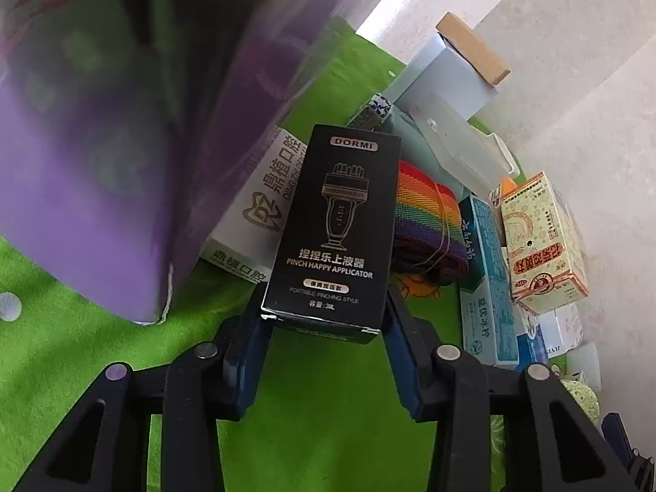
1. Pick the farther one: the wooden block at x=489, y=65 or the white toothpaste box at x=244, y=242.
The wooden block.
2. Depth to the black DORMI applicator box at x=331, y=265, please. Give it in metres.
Depth: 0.101 metres.
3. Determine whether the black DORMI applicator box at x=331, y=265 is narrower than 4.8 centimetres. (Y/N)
Y
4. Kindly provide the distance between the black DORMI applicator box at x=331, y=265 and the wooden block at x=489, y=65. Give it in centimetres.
The distance is about 20.9 centimetres.
